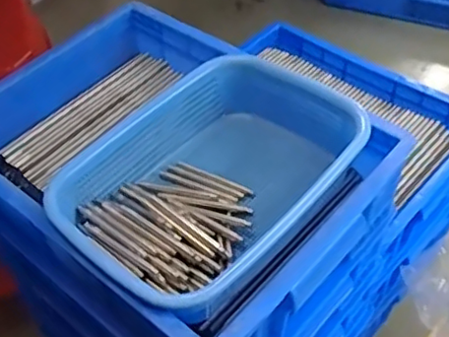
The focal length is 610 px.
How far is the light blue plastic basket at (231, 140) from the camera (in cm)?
60.6
